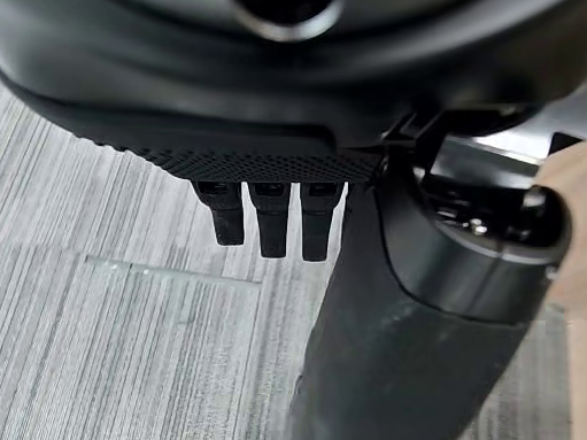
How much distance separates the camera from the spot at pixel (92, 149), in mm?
It's 644 mm away.
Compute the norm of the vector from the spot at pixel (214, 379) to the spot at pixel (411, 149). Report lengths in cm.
Around 52.1 cm.
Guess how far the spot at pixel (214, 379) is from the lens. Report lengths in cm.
I'd estimate 50.0 cm.
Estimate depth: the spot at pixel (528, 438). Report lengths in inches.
The depth is 18.1 in.
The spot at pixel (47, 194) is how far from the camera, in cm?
Roughly 61.1 cm.
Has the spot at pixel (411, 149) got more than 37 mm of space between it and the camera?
Yes
